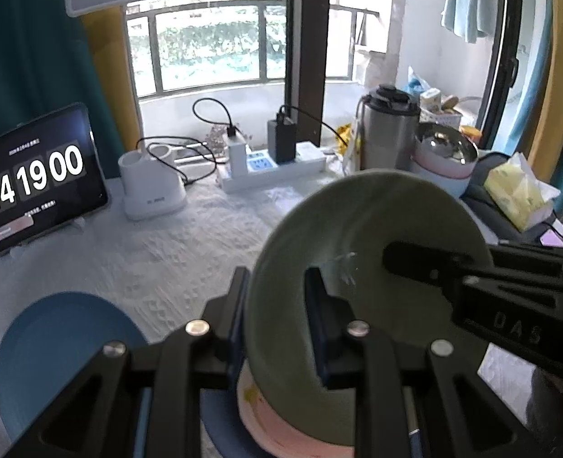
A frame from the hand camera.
- Point to the tablet clock, then give the depth in meters.
- (37, 177), 0.30 m
- How far do you reckon the spot at (384, 63) is from the spot at (179, 58)? Round it.
- That's roughly 1.57 m.
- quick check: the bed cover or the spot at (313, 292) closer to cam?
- I don't see any bed cover in this image.
